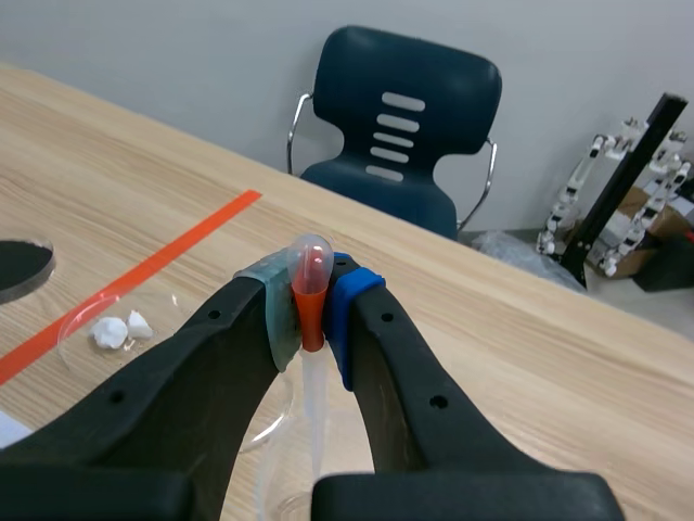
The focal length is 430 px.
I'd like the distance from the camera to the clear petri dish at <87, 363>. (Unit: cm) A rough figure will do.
31

